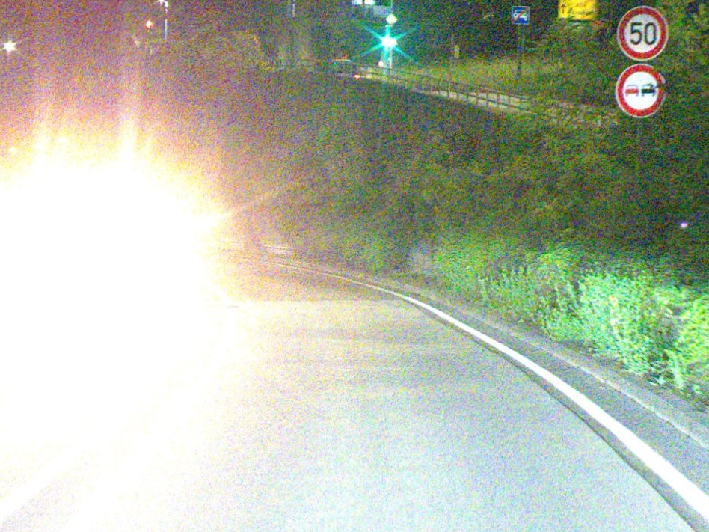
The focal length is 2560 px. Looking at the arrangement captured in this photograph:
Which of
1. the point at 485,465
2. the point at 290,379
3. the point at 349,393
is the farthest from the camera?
the point at 290,379

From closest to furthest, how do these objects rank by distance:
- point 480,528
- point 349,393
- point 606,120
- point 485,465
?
point 480,528 → point 485,465 → point 349,393 → point 606,120

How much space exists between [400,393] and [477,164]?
28417 mm

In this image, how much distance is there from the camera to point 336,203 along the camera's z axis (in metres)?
70.0

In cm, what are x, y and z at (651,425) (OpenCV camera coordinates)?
(210, 112, 1804)

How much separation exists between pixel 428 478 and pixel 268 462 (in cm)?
132

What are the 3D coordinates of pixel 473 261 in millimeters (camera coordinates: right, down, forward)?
(2033, -78, 43800)

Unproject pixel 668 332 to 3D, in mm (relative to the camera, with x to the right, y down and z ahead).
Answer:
(2948, 624, 24021)

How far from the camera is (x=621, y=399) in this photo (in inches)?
796

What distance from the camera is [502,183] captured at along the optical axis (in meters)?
46.4

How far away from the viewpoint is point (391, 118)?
72.0m

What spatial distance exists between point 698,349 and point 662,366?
2.11m

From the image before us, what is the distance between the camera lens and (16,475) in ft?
48.2

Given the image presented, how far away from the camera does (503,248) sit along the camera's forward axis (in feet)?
130

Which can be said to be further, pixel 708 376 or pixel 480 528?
pixel 708 376

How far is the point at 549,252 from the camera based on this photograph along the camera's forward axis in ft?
122

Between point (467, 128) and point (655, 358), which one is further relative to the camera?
point (467, 128)

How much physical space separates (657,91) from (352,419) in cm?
1067

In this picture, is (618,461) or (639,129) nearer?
(618,461)

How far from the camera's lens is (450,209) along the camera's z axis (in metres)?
53.1

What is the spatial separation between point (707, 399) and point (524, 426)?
4.79 feet

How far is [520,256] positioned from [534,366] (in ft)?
45.7

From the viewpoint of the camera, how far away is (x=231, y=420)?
18.5m
